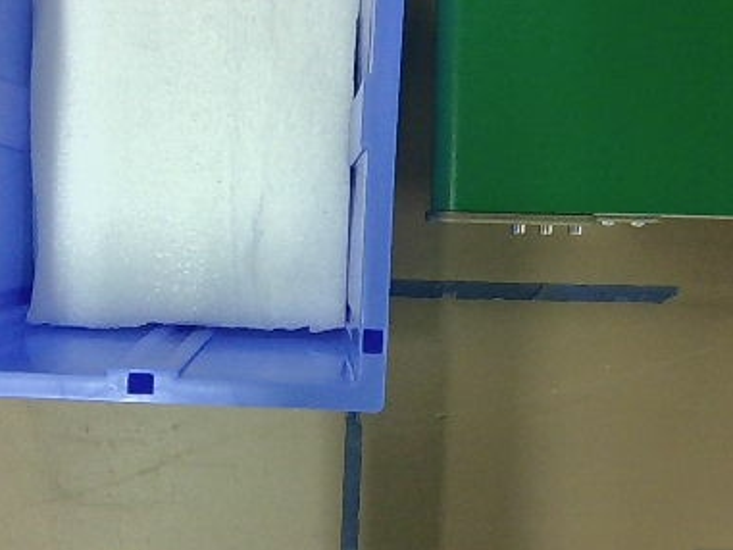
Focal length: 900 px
1. Find the distance between point <85, 312> and the camera. (in inches) No need to be exact. Leave out the unit.
19
2. Is point <720, 462> more than 48 inches from where the picture was taken?
no
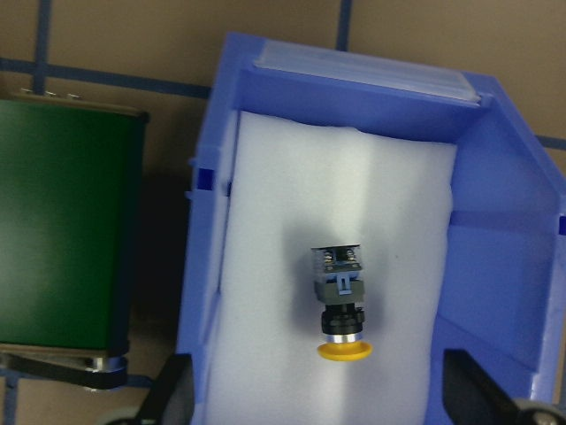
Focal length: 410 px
3. Find the distance between point <492, 202> and the camera. (in inches) No need to be exact. Leave out the unit.
11
4. Is point <407, 398> more than 5.6 inches from where the picture was taken?
yes
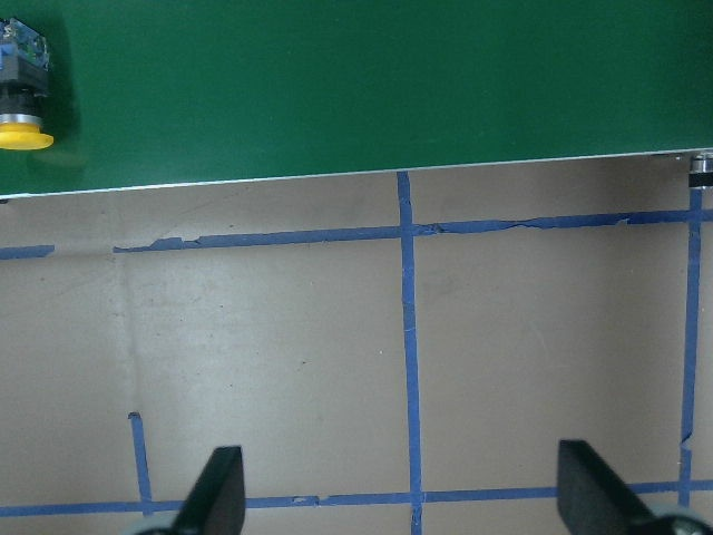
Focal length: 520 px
5. Find the distance between point <449, 231> and the camera. (in inches) No need to be exact. Leave out the unit.
17
6. Is point <500, 191> more than 12 inches from where the picture was taken?
yes
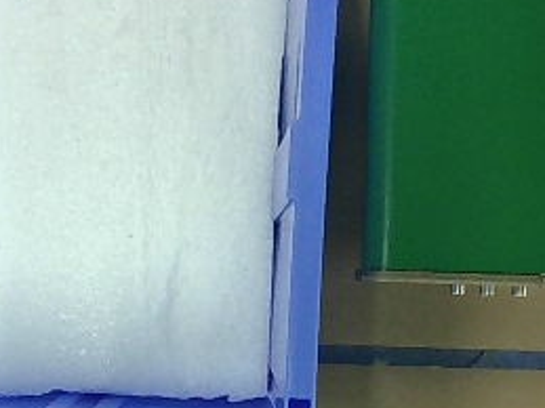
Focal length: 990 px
7. Find the distance between point <293, 129> and the camera. (in inches) No need to be exact. Leave out the unit.
16
8. Is point <144, 362> more than 11 inches from where the picture was taken?
yes
